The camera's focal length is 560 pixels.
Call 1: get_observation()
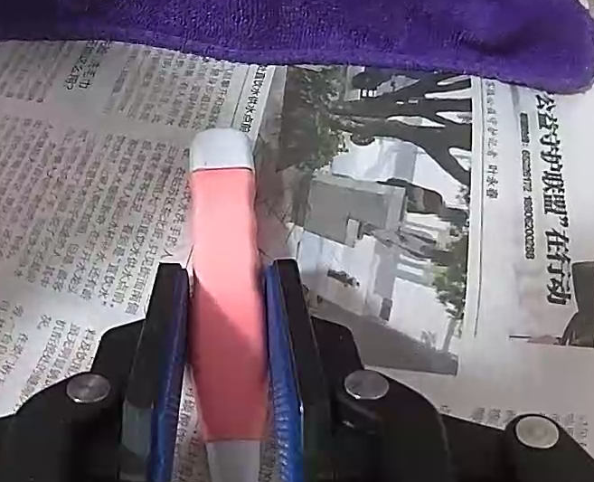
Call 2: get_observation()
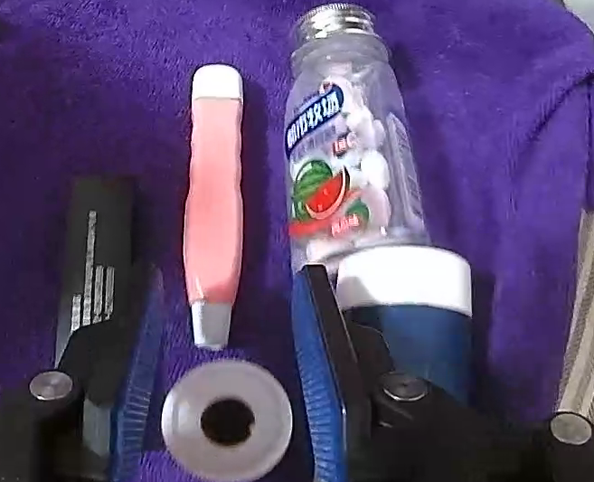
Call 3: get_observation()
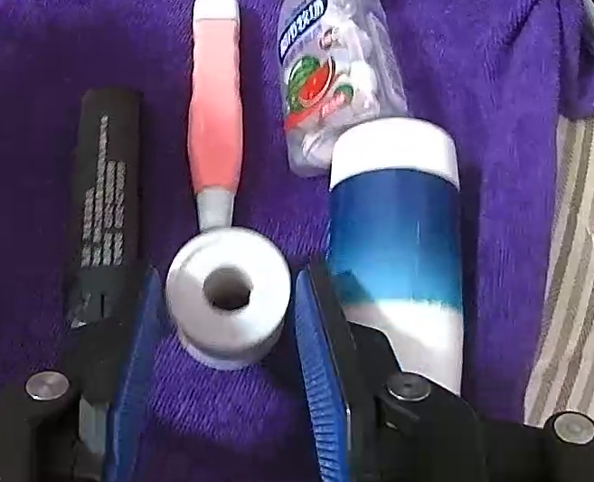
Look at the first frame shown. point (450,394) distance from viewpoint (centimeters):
12.0
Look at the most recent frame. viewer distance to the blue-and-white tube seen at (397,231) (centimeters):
13.0
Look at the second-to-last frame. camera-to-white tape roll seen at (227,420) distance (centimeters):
11.9
